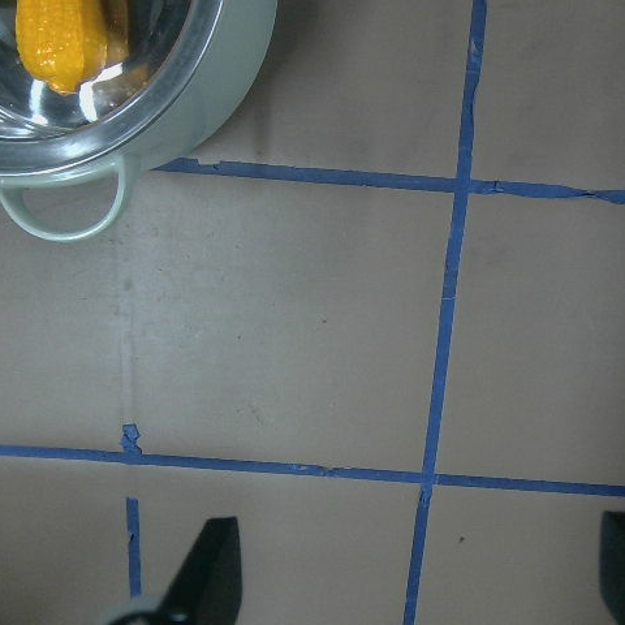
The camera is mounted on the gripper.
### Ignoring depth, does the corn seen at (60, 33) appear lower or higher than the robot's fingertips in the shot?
higher

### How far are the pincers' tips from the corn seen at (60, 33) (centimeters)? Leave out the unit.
32.9

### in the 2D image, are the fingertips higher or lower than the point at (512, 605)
higher

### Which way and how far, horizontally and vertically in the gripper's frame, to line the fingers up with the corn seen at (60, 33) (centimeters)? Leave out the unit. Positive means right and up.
[-18.4, 19.6]

